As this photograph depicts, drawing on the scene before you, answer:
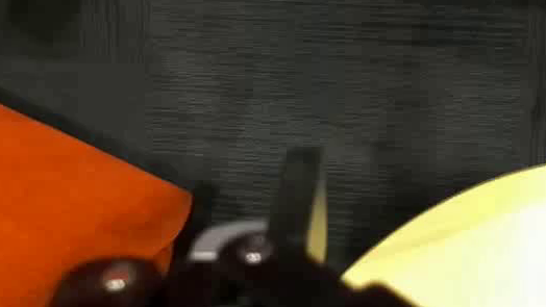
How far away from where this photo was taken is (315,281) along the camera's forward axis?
0.107m

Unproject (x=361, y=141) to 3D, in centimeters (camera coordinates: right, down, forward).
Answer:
(13.8, -2.0, 119.0)

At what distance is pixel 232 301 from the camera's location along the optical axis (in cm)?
11.4

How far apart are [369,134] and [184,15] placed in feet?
1.133

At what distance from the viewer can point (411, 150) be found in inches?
46.17

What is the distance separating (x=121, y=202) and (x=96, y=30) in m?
0.311

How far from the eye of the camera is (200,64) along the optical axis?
1230mm

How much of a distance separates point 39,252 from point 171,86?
1.367 ft

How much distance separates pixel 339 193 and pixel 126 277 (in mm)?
1112

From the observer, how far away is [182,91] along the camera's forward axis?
1246 millimetres

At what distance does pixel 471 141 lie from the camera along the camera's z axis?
1.145 meters

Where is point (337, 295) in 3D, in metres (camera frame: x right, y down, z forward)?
(0.008, 0.018, 0.099)

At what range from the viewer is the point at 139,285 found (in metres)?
0.111

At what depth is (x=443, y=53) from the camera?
3.703ft

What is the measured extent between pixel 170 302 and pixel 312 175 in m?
0.039

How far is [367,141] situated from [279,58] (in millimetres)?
188

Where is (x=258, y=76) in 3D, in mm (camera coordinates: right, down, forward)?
(-20, -122, 1209)

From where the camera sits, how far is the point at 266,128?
122.4cm
